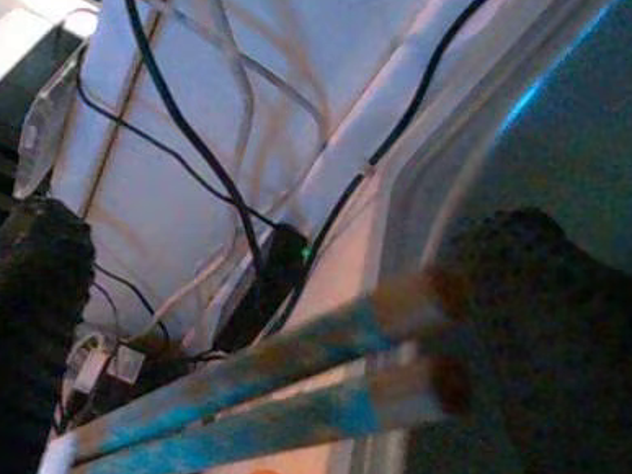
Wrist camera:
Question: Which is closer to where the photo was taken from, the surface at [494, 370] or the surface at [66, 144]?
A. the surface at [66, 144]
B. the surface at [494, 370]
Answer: B

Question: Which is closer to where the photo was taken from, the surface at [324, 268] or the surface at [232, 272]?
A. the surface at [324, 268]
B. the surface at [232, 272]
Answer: A

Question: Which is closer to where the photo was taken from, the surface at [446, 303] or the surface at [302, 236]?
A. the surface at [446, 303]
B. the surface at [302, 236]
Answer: A

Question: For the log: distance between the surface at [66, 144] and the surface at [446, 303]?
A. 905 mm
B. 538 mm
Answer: B

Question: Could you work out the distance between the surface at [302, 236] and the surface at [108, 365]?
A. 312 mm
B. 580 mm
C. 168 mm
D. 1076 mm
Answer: A

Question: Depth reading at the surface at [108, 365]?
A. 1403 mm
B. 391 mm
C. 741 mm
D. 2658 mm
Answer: C

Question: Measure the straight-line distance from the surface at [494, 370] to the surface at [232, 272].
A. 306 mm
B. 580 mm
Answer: B

